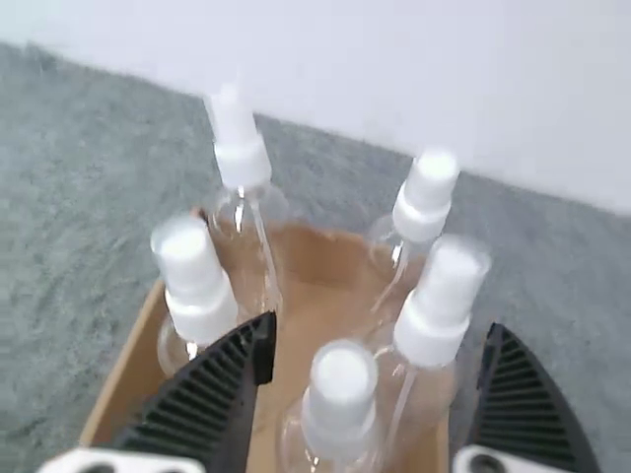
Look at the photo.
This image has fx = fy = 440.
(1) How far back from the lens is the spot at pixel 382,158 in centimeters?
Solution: 48.6 cm
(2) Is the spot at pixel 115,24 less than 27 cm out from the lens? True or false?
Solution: false
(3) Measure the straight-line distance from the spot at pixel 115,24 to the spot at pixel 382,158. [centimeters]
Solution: 33.5 cm
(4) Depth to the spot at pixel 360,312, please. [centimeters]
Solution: 34.4 cm
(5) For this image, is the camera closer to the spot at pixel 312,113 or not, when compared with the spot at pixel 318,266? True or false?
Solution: false
